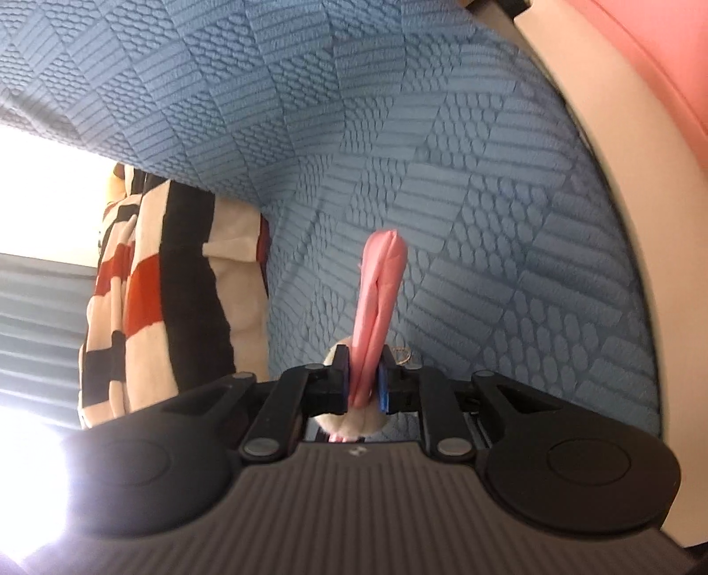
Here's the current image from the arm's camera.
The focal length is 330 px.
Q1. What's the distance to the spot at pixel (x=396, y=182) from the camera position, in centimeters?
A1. I'd say 22.4 cm.

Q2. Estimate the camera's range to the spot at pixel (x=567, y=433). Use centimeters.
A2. The camera is 5.4 cm from the spot at pixel (x=567, y=433).

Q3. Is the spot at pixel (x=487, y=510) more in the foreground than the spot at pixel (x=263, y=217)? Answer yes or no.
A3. yes

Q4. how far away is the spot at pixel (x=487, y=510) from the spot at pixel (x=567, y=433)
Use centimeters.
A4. Roughly 2.7 cm in a straight line.

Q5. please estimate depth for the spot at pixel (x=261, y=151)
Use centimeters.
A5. Around 29.3 cm.

